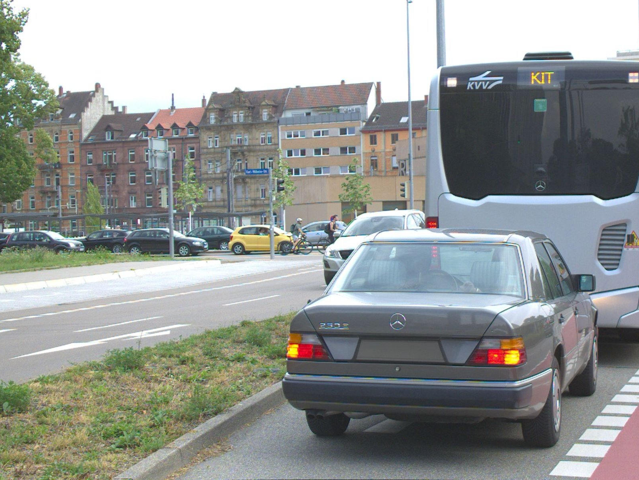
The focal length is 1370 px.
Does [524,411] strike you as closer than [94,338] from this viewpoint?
Yes

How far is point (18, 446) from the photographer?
8674 mm

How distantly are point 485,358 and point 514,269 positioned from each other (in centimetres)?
149

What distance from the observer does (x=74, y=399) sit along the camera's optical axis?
1121 centimetres

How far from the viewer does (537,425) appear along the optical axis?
8.79 meters

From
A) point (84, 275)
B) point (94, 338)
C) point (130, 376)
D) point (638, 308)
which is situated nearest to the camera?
point (130, 376)

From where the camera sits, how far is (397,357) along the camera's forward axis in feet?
27.3

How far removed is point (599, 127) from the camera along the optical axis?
14.0m

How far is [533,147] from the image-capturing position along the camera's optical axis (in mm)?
14230

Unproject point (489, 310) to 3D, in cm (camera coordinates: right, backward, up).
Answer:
(102, -823, -42)

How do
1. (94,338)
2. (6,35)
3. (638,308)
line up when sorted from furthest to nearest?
(6,35), (94,338), (638,308)

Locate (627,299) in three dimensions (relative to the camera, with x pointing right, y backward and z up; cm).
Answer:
(315, -1397, -60)

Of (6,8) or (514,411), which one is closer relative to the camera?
(514,411)

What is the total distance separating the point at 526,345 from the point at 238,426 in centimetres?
235

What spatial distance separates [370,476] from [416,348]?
81 cm

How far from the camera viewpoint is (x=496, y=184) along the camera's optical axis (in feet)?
47.1

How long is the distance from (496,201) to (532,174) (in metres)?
0.47

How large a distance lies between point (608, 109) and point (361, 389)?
6.68 meters

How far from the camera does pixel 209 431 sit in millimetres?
9435

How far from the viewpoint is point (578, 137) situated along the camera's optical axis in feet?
46.1

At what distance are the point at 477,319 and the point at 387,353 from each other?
59 centimetres

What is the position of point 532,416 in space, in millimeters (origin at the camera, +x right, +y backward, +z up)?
(1279, -8205, -1048)

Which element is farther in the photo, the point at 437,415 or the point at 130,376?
the point at 130,376
